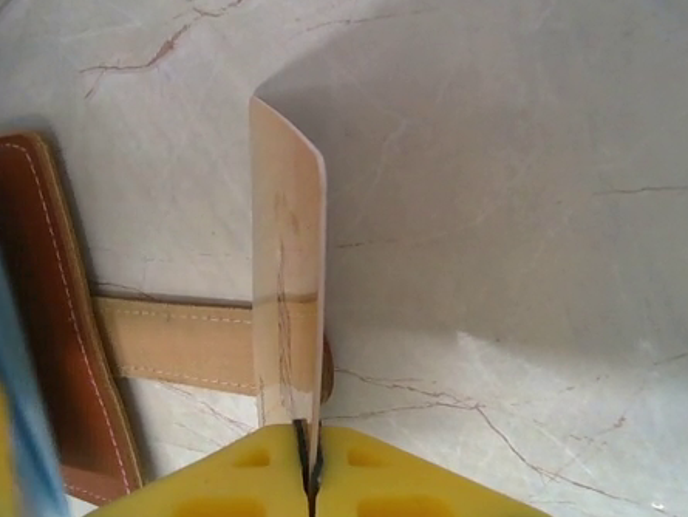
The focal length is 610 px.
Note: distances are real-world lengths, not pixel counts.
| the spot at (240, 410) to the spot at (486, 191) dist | 78mm. |
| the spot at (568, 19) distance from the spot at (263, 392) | 91mm. |
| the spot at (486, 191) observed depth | 100mm. |
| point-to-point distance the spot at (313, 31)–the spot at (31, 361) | 105mm. |
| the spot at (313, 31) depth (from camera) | 100mm. |
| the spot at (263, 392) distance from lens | 130mm. |
